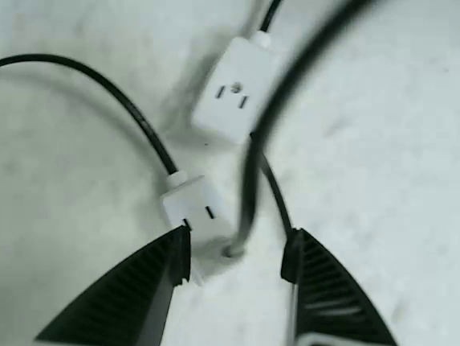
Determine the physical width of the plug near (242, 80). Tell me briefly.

Close to 33 millimetres.

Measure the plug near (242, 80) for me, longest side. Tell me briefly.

close to 62 millimetres

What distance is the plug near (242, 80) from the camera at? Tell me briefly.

Somewhere near 195 millimetres.

